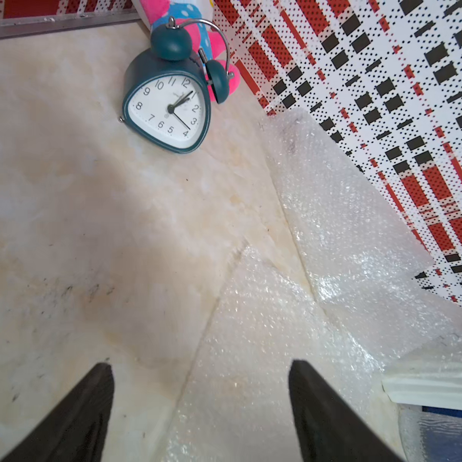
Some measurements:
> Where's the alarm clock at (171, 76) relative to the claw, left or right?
left
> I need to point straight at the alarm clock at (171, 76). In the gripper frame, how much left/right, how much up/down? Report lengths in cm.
left by 2.3, up by 9.7
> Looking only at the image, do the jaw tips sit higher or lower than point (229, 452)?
higher
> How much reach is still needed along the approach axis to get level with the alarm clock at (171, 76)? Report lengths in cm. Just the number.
19.0
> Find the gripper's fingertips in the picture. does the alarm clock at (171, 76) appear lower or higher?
higher
